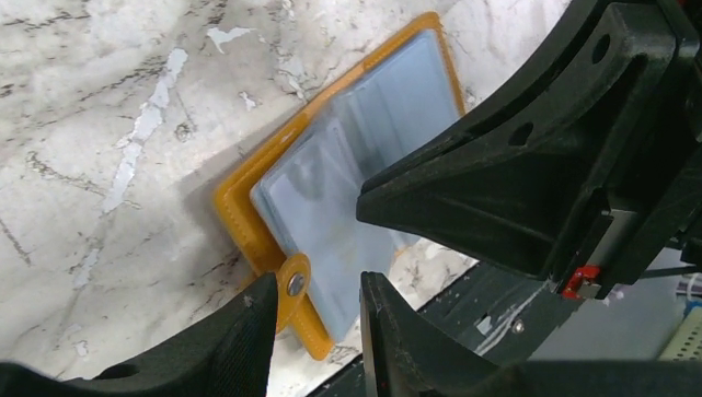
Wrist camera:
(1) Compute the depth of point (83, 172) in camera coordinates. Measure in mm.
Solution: 156 millimeters or so.
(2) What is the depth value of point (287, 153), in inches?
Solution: Maybe 8 inches.
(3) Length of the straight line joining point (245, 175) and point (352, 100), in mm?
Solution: Somewhere around 61 millimeters.
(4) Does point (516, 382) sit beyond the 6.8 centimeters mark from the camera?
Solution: No.
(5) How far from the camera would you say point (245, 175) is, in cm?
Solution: Close to 19 centimeters.
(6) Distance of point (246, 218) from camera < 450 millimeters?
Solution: Yes.
